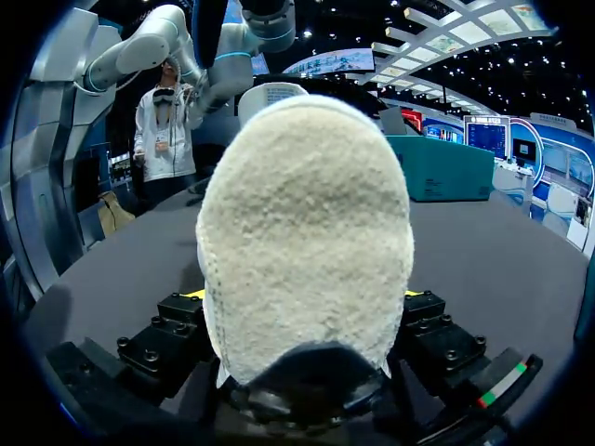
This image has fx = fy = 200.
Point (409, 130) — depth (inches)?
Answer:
Looking through the camera, point (409, 130) is about 97.6 in away.
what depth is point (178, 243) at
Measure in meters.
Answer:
Point (178, 243) appears at a camera distance of 0.229 m.
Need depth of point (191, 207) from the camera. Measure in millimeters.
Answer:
Looking through the camera, point (191, 207) is about 374 mm away.
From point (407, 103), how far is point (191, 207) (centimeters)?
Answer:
Measured in 3D, the distance from point (407, 103) to point (191, 207) is 713.0 cm.
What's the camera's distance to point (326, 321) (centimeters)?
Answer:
Point (326, 321) sits 4.8 cm from the camera.
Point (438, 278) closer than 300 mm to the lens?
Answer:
Yes
